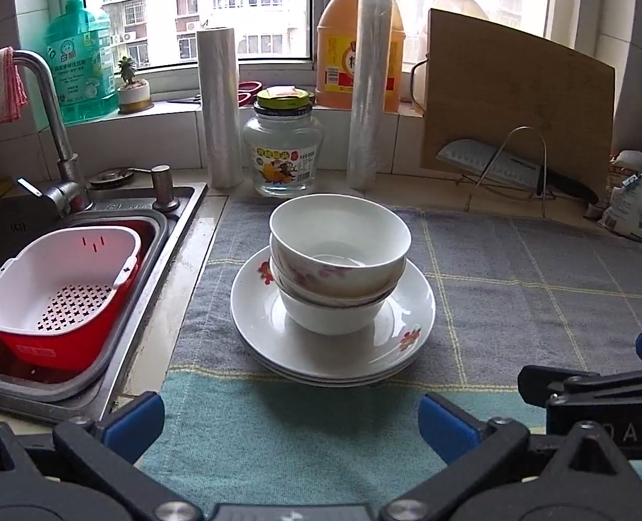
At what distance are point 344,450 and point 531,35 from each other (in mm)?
634

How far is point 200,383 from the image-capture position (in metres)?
0.315

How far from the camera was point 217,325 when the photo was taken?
0.370m

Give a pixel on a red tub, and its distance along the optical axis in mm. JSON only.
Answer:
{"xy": [57, 301], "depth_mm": 475}

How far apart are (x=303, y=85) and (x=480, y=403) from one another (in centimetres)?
61.4

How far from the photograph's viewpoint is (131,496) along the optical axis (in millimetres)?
55

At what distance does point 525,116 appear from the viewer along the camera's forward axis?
0.535 m

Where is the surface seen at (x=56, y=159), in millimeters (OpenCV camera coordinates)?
(-508, -214, 633)

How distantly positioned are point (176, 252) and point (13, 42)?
545 millimetres

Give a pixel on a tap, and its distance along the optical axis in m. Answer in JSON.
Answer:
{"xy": [60, 134], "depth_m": 0.483}

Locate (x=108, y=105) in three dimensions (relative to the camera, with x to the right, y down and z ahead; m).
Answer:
(-0.389, -0.303, 0.628)

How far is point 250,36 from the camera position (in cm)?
66.9

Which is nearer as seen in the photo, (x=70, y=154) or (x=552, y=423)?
(x=552, y=423)

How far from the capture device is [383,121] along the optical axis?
62.0 cm

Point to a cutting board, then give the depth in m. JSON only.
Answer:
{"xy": [514, 105], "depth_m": 0.530}

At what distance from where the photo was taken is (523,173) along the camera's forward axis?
0.557 m

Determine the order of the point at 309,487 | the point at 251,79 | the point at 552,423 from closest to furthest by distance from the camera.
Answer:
the point at 552,423, the point at 309,487, the point at 251,79

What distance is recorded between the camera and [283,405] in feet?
1.008

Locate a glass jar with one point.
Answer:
(283, 148)

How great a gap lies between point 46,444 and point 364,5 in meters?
0.558

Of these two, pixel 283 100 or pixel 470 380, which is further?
pixel 283 100
